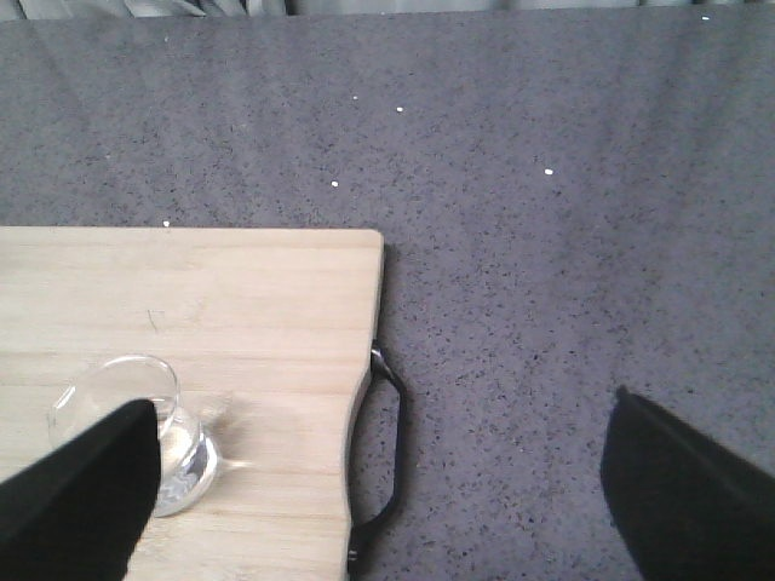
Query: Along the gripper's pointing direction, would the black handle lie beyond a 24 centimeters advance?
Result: no
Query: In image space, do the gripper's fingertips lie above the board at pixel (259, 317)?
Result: no
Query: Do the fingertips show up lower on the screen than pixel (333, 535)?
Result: no
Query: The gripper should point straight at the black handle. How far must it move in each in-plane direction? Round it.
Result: left by 1 centimeter; down by 12 centimeters
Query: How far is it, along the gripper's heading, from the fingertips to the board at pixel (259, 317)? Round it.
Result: ~20 centimeters
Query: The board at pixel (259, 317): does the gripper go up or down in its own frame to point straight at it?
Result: down
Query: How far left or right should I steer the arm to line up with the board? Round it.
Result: left by 7 centimeters
